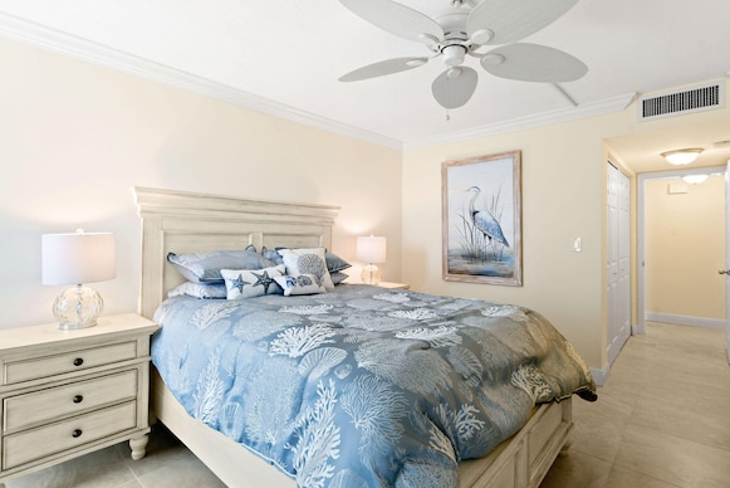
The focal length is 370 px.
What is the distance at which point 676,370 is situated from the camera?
350 centimetres

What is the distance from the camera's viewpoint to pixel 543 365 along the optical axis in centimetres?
186

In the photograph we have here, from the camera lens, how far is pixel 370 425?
1083 mm

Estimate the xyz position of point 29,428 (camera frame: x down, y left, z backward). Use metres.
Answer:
(0.88, 1.61, -1.80)

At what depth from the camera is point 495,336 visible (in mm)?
1697

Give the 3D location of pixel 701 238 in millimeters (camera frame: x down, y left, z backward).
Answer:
(-79, -4864, -5293)

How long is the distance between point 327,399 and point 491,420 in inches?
24.6

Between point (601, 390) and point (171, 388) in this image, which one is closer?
point (171, 388)

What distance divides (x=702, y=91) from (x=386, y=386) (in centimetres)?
331

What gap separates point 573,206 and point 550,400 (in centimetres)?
220

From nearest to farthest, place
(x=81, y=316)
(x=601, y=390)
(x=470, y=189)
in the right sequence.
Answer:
(x=81, y=316) → (x=601, y=390) → (x=470, y=189)

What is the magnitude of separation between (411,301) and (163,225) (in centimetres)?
182

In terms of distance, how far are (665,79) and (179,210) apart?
12.2 feet

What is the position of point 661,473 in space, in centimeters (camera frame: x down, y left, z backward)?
(124, -160, -196)

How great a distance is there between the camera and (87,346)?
1978 mm

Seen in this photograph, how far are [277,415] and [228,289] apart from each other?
50.5 inches

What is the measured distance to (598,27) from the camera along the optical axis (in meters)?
2.09

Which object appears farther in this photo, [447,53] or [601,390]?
[601,390]

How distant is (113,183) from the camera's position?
252cm

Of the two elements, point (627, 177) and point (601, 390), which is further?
point (627, 177)

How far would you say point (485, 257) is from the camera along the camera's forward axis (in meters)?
3.94

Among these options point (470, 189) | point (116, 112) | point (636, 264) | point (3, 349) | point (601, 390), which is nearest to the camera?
point (3, 349)

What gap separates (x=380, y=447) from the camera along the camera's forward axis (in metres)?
1.04
